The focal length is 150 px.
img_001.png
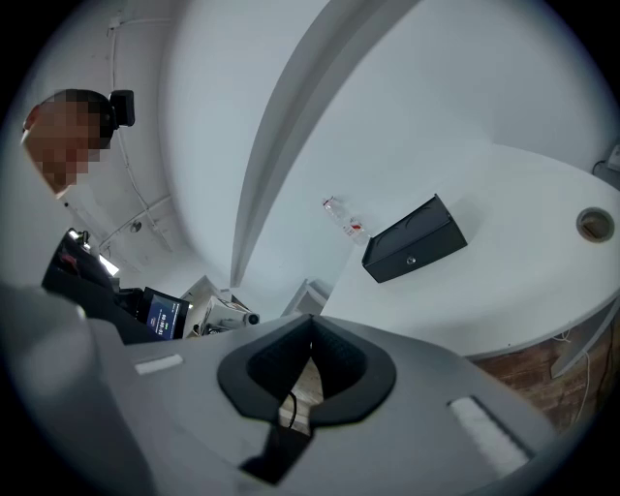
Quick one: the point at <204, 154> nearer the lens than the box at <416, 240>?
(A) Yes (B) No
B

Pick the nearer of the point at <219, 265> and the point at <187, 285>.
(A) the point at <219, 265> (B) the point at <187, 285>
A

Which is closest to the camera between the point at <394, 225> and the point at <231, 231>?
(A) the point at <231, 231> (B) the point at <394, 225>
B

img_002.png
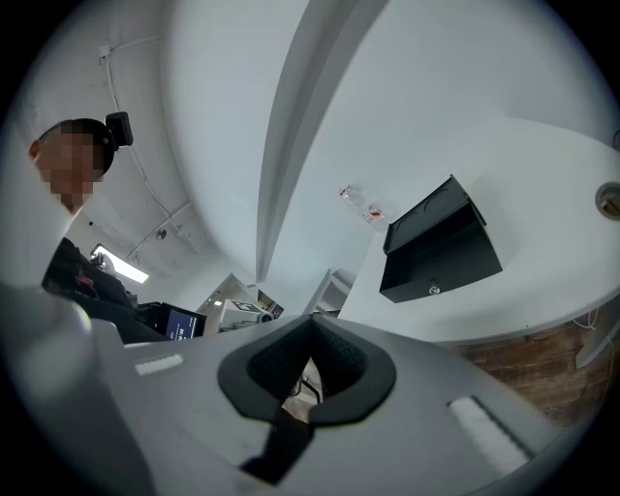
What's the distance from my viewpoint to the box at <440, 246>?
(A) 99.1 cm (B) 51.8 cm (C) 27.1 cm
C

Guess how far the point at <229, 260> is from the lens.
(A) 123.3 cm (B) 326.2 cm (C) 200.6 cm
B

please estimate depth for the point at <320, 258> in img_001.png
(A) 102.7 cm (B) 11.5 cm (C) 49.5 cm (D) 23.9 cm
A

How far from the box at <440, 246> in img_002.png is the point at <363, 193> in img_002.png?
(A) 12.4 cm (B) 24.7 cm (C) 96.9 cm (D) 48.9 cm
D

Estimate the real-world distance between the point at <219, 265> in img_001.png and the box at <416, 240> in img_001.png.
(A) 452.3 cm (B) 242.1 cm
B

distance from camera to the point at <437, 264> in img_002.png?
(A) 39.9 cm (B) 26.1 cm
B

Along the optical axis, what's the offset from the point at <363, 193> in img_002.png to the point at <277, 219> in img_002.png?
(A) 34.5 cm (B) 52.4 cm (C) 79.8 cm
B

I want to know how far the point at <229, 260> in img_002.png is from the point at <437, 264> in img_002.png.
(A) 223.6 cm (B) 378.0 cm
B

